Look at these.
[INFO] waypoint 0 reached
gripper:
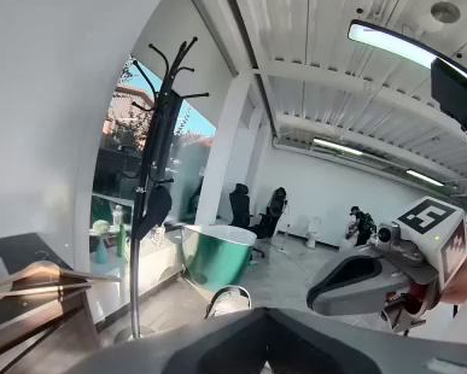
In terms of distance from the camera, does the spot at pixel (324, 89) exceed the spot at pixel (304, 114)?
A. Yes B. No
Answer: B. No
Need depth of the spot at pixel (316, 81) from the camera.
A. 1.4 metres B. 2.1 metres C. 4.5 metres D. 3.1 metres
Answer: B. 2.1 metres
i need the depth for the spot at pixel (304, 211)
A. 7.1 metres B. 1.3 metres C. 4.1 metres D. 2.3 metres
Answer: C. 4.1 metres
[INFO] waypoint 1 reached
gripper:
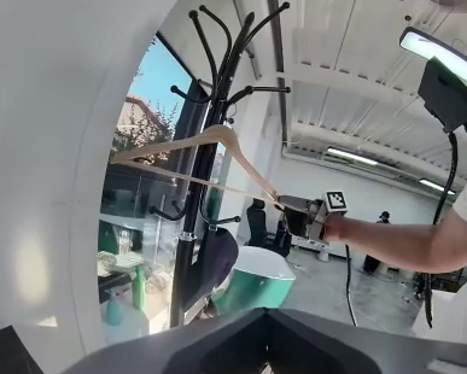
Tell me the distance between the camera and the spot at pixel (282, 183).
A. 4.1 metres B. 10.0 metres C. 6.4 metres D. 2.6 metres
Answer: A. 4.1 metres
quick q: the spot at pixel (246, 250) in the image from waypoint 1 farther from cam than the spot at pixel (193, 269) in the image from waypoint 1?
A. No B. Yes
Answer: B. Yes
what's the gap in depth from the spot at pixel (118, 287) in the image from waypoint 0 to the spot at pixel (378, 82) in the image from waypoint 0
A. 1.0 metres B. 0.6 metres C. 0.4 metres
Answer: B. 0.6 metres
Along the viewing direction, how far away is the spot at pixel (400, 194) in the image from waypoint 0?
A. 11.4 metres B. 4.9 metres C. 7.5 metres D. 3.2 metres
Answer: D. 3.2 metres
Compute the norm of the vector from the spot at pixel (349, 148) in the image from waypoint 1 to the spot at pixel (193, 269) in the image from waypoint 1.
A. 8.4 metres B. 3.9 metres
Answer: B. 3.9 metres
